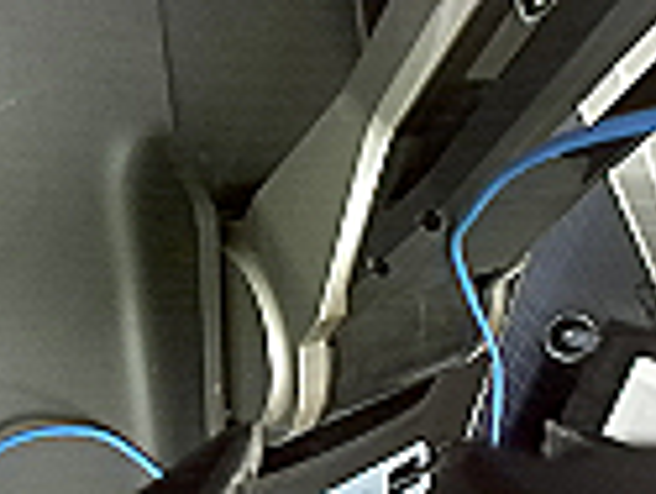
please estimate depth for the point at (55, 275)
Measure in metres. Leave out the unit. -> 0.237
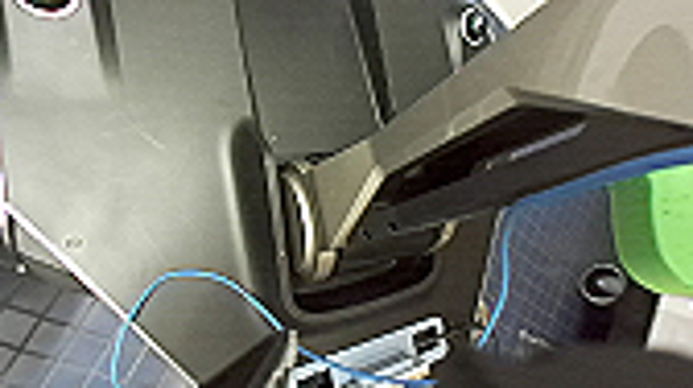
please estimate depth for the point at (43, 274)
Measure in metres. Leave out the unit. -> 0.369
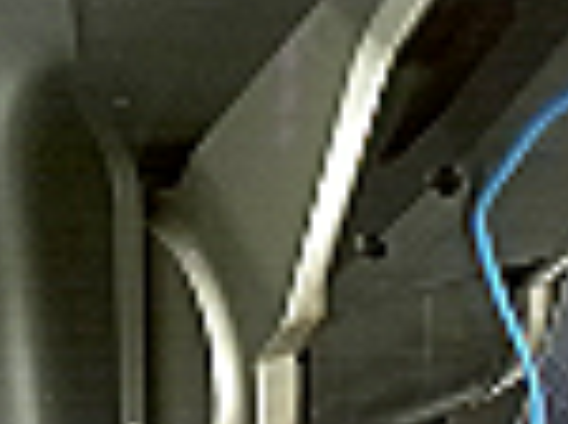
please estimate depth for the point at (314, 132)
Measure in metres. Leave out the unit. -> 0.208
